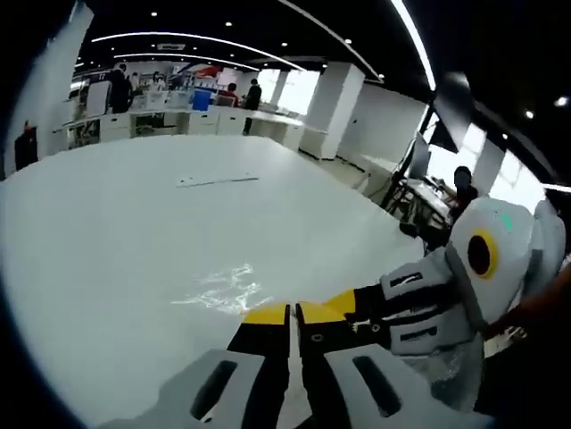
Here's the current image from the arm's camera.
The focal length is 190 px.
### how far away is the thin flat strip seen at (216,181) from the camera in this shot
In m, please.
0.54 m

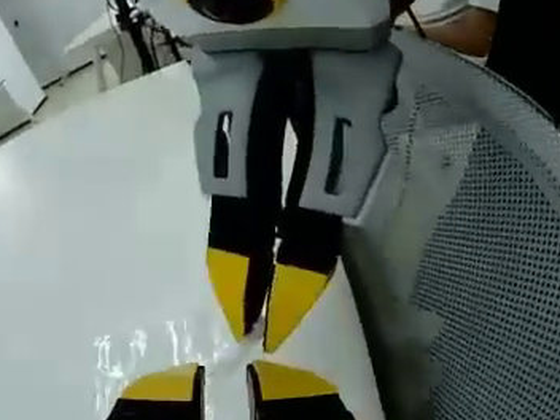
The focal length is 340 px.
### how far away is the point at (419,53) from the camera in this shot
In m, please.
0.23 m

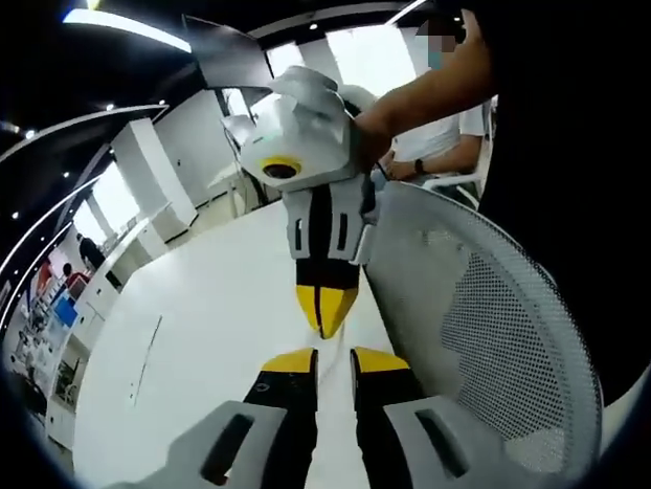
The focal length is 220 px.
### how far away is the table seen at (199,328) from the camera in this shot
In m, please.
0.41 m

